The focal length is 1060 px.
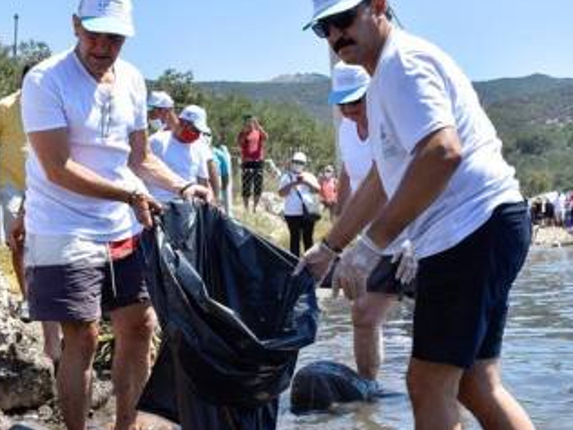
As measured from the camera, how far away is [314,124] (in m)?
56.3

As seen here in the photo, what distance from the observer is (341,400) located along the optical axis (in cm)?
550

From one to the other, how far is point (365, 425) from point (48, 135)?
2156 millimetres

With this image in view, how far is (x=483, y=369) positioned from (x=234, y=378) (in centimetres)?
80

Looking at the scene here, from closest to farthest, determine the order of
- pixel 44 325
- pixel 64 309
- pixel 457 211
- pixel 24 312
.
pixel 457 211, pixel 64 309, pixel 44 325, pixel 24 312

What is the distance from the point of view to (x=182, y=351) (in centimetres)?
352

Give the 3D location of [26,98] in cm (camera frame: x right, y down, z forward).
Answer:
(-96, -43, 387)

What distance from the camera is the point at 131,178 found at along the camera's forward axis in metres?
4.17

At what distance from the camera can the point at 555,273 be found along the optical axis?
16615 mm

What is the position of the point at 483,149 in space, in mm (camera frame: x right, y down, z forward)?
(601, -200, 3292)

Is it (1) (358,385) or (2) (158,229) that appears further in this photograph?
(1) (358,385)

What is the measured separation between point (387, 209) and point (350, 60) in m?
0.52

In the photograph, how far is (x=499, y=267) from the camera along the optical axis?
127 inches

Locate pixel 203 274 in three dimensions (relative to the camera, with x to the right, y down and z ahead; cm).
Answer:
(-29, 21, 377)

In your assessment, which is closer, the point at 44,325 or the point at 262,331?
the point at 262,331

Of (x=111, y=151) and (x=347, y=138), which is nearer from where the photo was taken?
(x=111, y=151)

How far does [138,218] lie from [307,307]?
0.70 m

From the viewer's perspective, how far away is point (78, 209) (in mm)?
3933

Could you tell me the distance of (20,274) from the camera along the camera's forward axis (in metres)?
6.24

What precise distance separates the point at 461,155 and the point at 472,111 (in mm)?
280

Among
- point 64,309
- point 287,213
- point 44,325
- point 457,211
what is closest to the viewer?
point 457,211

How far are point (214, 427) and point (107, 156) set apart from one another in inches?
43.9

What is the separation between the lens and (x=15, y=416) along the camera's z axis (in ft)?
16.7
